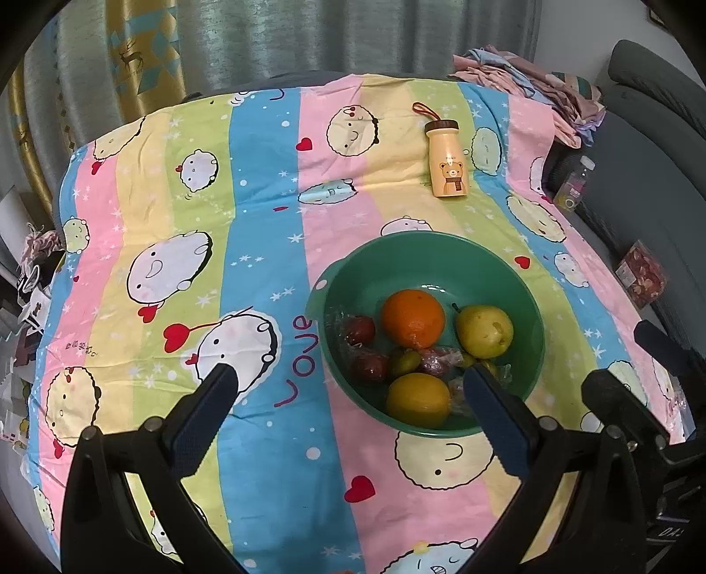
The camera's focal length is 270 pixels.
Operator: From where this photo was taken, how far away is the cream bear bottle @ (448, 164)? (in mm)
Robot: 406
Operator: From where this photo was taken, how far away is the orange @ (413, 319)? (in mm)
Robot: 249
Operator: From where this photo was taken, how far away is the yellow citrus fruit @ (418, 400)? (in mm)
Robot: 200
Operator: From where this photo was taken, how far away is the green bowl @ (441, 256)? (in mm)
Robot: 289
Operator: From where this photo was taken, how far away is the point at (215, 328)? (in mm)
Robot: 290
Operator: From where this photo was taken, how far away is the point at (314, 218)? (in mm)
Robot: 411
